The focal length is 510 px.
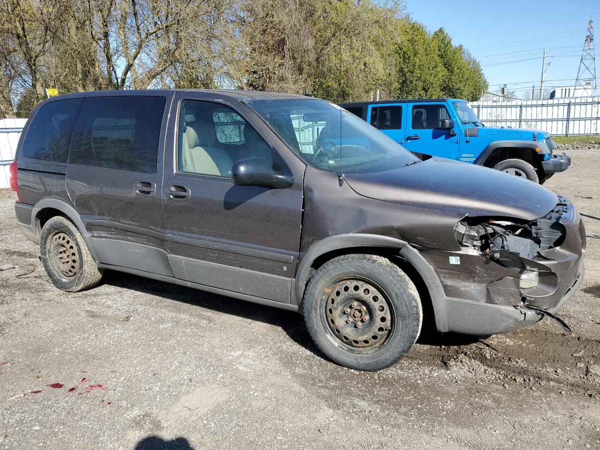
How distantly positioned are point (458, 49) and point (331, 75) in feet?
98.6

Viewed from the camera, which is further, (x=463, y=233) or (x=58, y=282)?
(x=58, y=282)

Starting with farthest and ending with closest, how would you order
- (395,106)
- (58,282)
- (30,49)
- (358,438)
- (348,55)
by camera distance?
(348,55) > (30,49) > (395,106) > (58,282) > (358,438)

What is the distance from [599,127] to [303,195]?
28762mm

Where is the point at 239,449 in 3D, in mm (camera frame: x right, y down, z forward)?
(-323, 1198, 2699)

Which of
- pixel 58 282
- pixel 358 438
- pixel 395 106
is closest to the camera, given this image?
pixel 358 438

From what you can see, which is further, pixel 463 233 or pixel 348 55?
pixel 348 55

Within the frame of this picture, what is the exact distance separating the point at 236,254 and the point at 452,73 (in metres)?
46.6

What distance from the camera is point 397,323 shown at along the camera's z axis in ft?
10.8

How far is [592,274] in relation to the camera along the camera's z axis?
525 cm

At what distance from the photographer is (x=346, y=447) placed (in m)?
2.69

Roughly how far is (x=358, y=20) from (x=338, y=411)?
73.7 feet

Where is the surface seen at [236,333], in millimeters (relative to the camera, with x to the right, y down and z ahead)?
(-520, 888, 4114)

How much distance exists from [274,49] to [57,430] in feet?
64.0

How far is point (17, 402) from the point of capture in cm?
320

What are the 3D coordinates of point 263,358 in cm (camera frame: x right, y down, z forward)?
(-27, 97, 370)

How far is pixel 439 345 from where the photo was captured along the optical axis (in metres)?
3.82

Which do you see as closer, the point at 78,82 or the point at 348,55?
the point at 78,82

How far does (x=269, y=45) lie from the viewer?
66.2ft

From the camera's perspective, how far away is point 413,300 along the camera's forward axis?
127 inches

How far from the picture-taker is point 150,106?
4.29 meters

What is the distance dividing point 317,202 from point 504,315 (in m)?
1.39

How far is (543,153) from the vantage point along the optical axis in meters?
9.76
